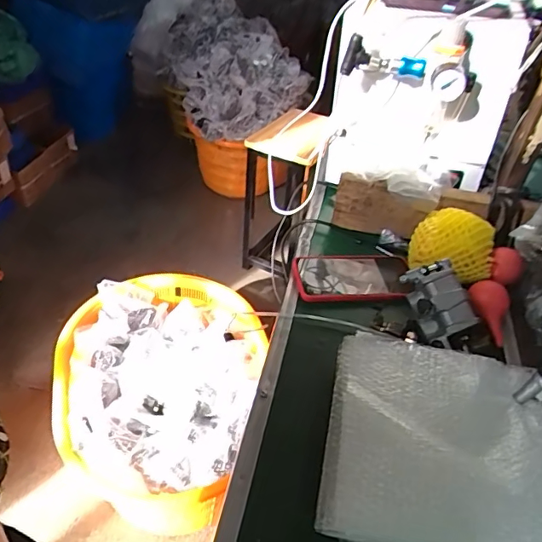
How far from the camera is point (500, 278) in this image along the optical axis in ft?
2.140

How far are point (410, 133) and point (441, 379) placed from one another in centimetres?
38.6

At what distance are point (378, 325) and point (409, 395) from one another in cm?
14.2

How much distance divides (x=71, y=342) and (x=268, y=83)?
131.7 centimetres

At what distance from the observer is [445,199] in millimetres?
685

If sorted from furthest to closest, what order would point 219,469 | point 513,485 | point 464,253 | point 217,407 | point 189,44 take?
point 189,44 > point 217,407 > point 219,469 > point 464,253 > point 513,485

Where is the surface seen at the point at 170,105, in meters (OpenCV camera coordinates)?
(-0.504, -0.827, 2.469)

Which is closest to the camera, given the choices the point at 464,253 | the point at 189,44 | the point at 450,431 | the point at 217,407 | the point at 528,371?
the point at 450,431

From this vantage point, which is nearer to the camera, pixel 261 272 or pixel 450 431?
pixel 450 431

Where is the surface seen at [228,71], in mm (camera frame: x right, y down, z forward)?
(-161, -763, 1890)

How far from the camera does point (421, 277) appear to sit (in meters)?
0.578

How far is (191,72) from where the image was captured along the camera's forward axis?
1.996m

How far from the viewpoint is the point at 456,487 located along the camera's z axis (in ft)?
1.265

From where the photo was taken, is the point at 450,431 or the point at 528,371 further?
the point at 528,371

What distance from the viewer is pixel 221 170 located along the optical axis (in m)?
2.101

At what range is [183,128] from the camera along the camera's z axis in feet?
8.042

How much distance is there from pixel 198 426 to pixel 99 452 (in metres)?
0.194

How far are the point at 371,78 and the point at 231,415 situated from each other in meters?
0.702

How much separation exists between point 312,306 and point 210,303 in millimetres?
701

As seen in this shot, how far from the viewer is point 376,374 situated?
491 mm

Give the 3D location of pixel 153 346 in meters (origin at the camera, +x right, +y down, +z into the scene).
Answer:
(-0.282, 0.182, 1.191)

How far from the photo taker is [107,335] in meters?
1.175

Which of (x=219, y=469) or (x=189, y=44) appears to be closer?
(x=219, y=469)
